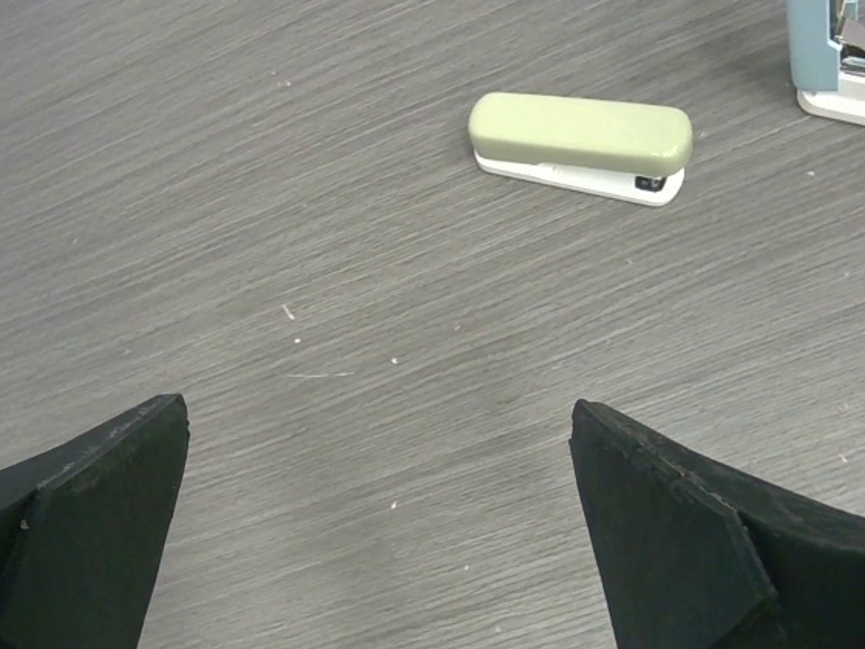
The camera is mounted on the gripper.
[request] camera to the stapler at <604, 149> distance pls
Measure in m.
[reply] about 0.302 meters
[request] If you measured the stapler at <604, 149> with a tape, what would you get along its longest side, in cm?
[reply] about 10.1 centimeters
